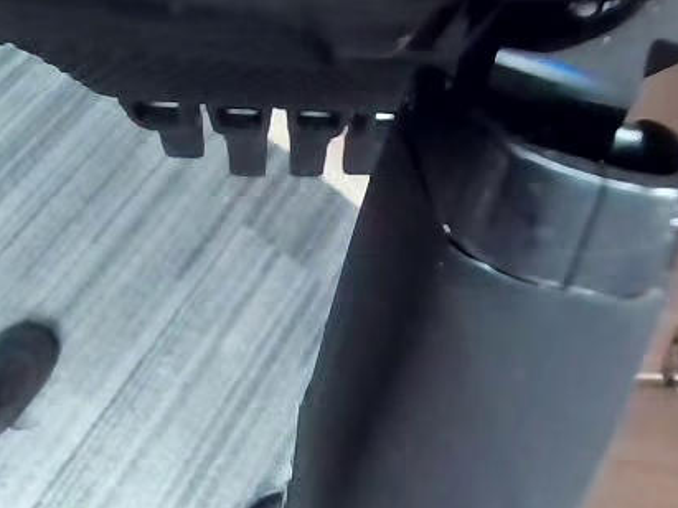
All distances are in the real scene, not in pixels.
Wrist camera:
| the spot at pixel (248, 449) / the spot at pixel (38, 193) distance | 364 millimetres |
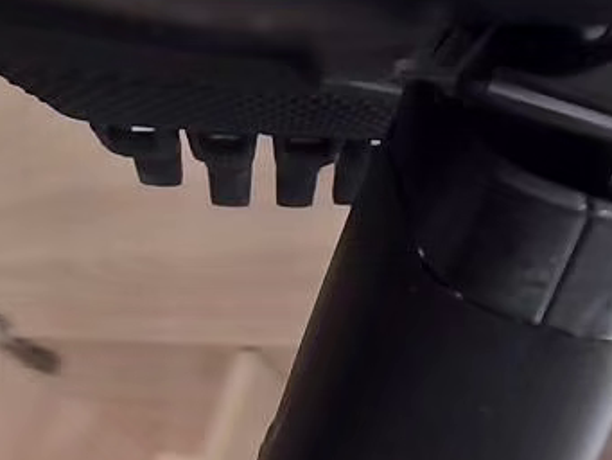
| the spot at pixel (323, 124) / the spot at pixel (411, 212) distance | 46 millimetres |
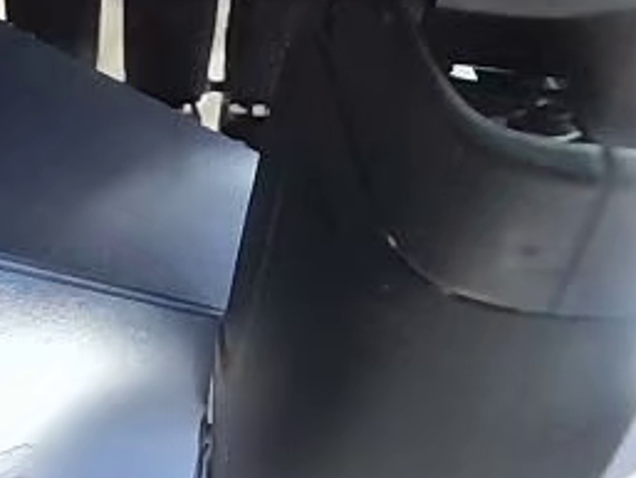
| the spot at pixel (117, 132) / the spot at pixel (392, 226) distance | 66 millimetres |
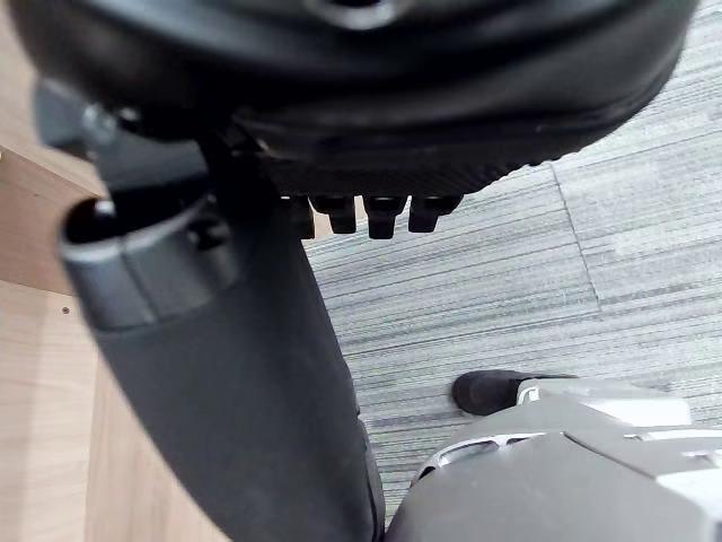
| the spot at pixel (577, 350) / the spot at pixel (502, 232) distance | 219 millimetres |
